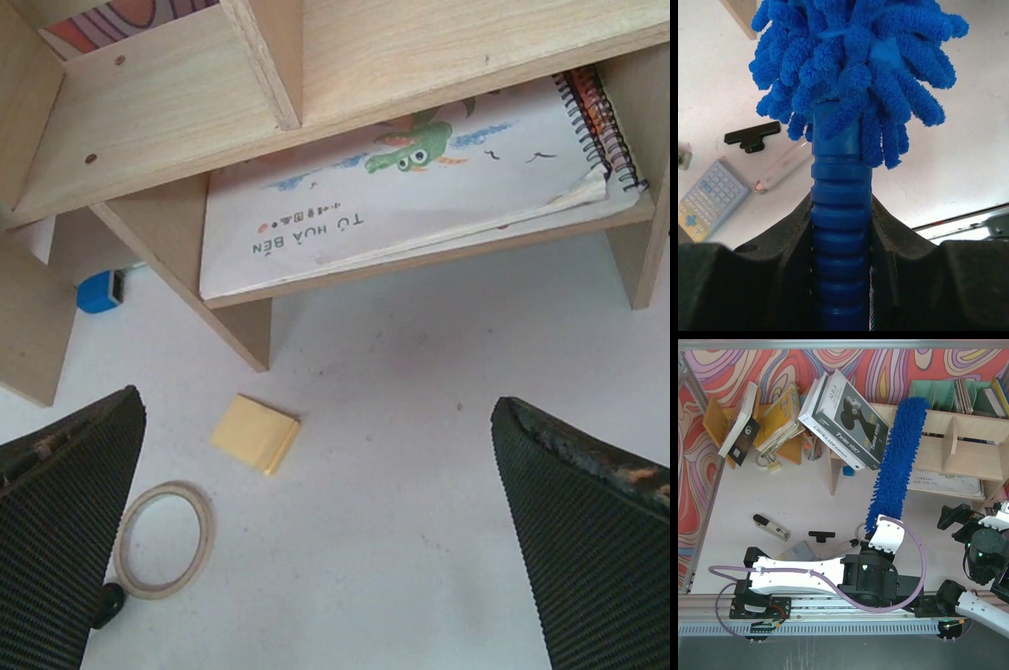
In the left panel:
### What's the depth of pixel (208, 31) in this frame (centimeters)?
35.7 centimeters

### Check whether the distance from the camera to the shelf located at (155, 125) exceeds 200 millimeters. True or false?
True

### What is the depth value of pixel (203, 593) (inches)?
17.3 inches

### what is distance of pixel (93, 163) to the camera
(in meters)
0.329 meters

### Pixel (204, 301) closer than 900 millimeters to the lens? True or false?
True

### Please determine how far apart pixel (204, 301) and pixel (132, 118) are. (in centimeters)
13.5 centimeters

